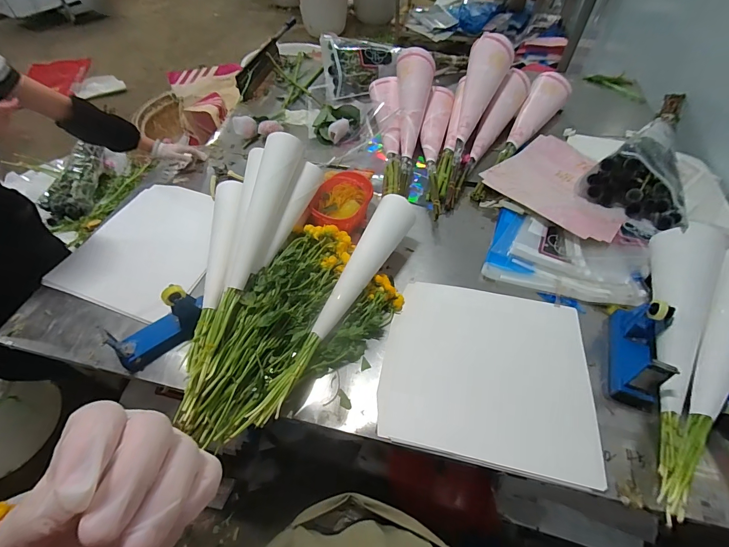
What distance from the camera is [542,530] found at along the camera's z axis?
1.093 meters

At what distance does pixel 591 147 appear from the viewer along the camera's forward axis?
119.7 centimetres

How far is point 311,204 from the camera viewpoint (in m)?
0.930

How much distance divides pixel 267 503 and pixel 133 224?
104.2cm

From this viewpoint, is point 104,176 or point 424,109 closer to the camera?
point 424,109

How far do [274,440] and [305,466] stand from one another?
139mm

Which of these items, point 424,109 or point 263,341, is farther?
point 424,109

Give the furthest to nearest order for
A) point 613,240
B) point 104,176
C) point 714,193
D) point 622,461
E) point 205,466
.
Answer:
point 104,176
point 714,193
point 613,240
point 622,461
point 205,466

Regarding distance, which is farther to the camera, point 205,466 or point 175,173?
point 175,173

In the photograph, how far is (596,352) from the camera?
2.516ft

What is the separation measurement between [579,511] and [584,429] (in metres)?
0.625

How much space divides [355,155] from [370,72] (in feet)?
1.437

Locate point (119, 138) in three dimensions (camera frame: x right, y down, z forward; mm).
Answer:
(-735, -406, 1022)

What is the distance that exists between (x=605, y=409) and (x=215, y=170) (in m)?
1.224

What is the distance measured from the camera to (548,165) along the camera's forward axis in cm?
110.5

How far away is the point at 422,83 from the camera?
117.2 cm

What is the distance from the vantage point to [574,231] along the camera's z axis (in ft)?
3.040

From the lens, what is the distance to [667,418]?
0.653m

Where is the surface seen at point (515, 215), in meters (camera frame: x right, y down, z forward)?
(0.428, -0.166, 0.999)

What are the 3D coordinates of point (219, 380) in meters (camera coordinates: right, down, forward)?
(-0.282, 0.207, 0.669)

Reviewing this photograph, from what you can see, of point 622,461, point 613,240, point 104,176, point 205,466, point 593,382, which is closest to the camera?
point 205,466

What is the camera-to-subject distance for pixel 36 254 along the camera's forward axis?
1.011 meters

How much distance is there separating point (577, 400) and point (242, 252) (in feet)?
2.512
